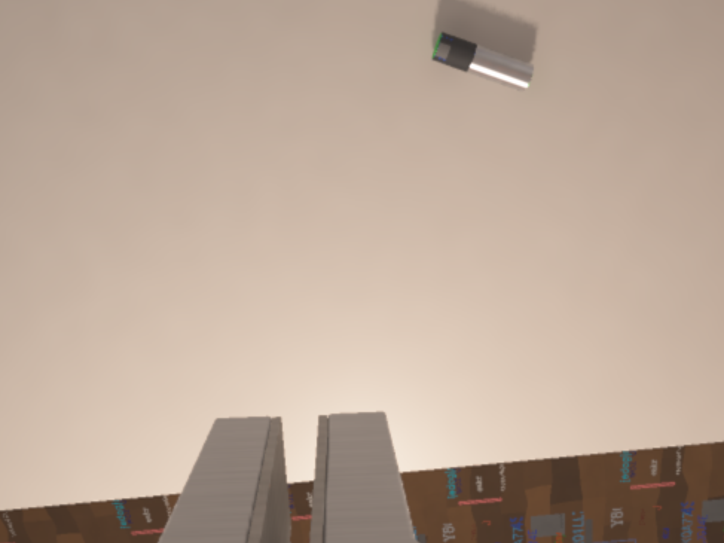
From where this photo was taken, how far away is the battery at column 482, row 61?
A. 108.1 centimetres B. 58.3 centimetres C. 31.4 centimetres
C
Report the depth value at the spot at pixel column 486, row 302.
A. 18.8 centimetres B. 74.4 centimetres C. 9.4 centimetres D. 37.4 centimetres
D
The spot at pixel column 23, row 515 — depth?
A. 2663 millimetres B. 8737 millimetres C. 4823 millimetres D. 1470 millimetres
D
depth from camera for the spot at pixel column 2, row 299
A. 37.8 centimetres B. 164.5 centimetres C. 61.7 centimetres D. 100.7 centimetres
A
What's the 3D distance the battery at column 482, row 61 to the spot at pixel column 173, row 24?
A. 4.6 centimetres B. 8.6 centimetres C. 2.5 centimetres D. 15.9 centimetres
D
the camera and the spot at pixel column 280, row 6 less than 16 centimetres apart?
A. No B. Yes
A
